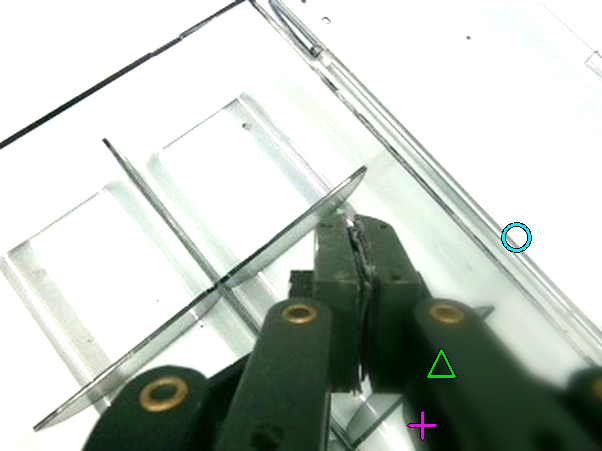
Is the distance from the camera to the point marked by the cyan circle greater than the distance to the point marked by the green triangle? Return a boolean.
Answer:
True
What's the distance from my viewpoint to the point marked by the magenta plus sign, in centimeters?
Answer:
6.9
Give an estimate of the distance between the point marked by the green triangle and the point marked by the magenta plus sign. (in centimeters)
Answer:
1.6
